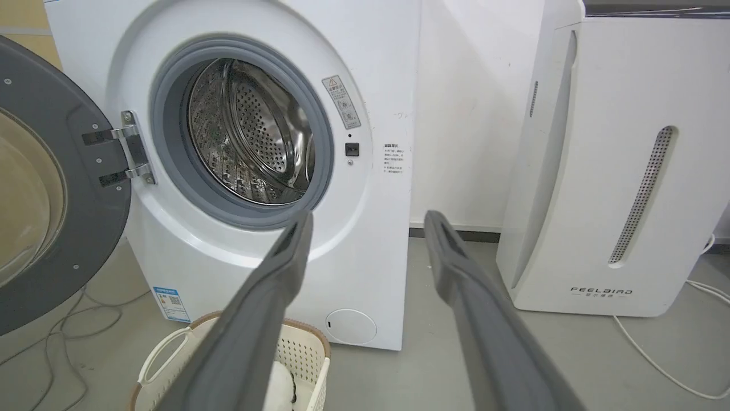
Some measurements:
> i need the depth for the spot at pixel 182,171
It's 53.8 centimetres away.
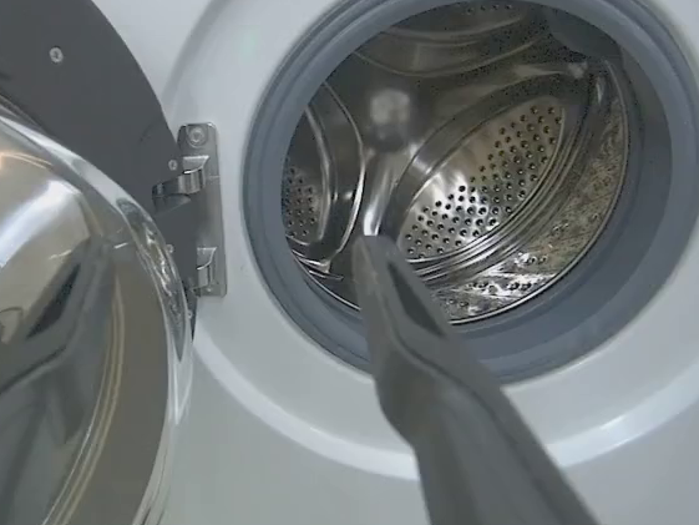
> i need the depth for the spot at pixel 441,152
It's 83.8 centimetres away.
